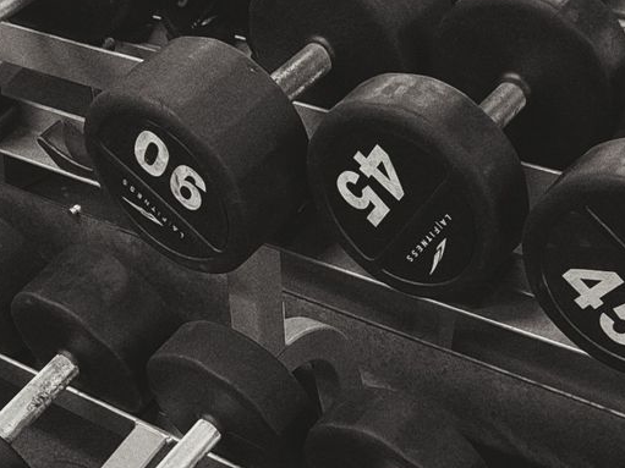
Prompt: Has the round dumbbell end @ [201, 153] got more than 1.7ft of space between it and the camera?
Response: yes

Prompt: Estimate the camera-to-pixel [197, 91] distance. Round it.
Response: around 4ft

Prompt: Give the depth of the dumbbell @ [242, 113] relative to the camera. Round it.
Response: around 4ft

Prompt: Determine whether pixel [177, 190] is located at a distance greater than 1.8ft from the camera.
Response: yes

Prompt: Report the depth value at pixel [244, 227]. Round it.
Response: around 4ft

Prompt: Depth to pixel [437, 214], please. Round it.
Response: around 4ft

